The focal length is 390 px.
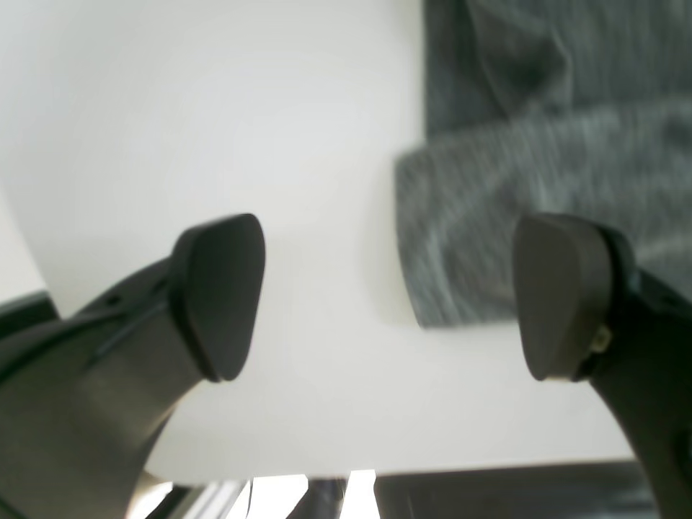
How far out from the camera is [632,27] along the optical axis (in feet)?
0.455

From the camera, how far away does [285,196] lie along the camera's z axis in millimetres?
212

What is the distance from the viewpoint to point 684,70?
13.6cm

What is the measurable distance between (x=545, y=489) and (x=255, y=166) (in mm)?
542

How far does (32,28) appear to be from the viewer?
0.241 metres

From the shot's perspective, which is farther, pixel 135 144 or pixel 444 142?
pixel 135 144

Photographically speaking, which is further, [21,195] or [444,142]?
[21,195]

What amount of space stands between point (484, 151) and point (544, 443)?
155mm

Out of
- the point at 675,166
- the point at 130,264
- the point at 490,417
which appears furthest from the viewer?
the point at 130,264

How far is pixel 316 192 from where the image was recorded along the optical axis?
0.206 meters

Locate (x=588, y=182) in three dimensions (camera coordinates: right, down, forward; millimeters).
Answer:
(104, -34, 156)

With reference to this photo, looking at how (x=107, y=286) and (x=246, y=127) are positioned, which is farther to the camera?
(x=107, y=286)

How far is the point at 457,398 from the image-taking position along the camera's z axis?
20.6cm

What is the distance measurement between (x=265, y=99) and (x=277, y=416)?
0.608 ft

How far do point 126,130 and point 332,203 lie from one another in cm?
12.8

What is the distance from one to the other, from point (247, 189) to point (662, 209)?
19.9 cm

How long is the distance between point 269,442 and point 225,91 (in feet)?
0.690

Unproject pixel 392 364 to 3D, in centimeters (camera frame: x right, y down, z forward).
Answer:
(2.6, 5.8, 21.5)

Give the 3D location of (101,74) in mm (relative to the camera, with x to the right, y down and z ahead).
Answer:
(-132, -101, 233)

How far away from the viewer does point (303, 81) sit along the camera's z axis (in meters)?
0.193

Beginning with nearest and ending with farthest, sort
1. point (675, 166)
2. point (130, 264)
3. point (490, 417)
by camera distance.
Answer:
point (675, 166)
point (490, 417)
point (130, 264)

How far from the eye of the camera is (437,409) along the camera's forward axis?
8.35 inches

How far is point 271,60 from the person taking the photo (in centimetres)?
19.6
